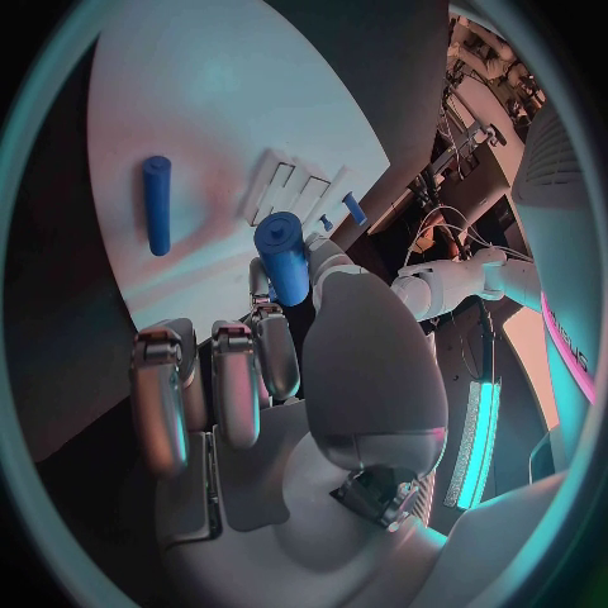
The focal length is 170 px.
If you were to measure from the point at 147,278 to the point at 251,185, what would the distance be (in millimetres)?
108

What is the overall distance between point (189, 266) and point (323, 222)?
7.54 inches

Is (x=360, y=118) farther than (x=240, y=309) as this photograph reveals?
No

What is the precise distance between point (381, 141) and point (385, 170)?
0.355ft

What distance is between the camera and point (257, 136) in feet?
0.30

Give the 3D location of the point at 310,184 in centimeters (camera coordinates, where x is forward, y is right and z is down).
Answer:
(14.0, 1.1, -8.6)

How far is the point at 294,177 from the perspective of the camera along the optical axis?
0.418ft

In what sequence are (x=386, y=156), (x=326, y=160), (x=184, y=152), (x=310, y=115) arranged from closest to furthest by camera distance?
(x=184, y=152) < (x=310, y=115) < (x=326, y=160) < (x=386, y=156)

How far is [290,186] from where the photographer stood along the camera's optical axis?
0.437ft

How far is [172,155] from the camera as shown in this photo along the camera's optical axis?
0.209 feet

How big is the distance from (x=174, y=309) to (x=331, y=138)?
8.85 inches

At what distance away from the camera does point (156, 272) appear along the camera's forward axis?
0.11m

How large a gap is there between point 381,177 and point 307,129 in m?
0.27

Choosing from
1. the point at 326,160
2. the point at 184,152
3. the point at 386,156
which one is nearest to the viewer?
the point at 184,152

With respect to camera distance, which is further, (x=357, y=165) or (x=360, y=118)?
(x=357, y=165)

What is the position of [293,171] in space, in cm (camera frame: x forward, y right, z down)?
(12.2, -0.5, -8.5)

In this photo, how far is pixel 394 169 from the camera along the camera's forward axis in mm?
298

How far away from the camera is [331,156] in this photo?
15.5 cm

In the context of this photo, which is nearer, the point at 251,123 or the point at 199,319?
the point at 251,123

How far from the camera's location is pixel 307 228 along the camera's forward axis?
0.788ft

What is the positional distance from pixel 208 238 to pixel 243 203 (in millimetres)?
40

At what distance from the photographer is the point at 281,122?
0.09 m

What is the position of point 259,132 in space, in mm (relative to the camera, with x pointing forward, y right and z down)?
(90, -27, -91)
